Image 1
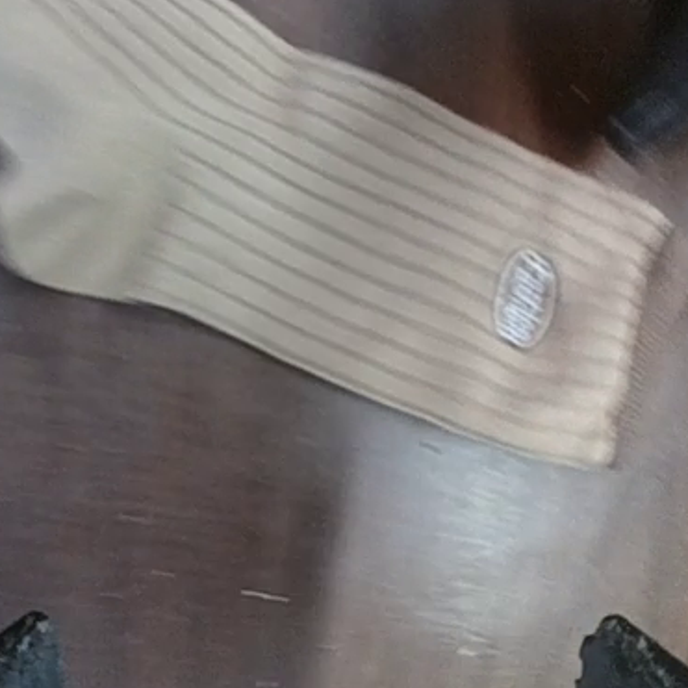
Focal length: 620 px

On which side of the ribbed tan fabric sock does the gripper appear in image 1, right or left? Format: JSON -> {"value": "right"}
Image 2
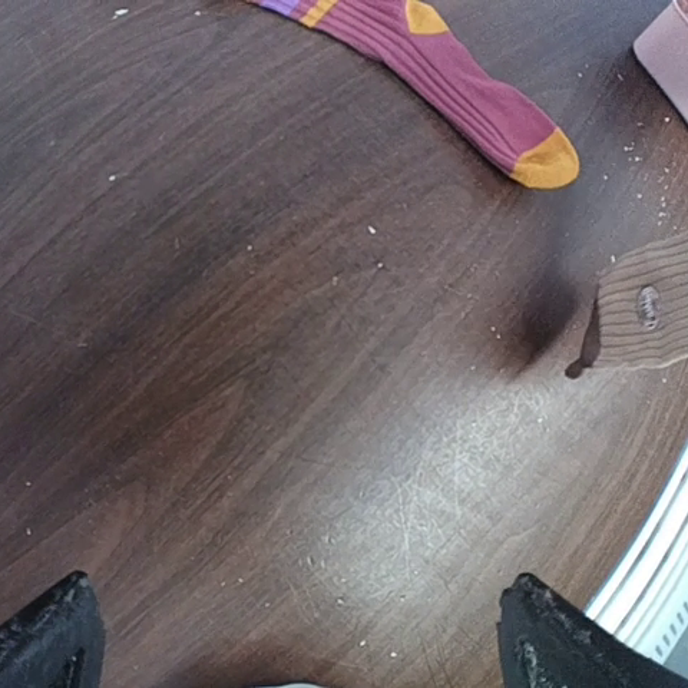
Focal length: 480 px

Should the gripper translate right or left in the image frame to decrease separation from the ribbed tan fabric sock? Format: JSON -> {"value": "right"}
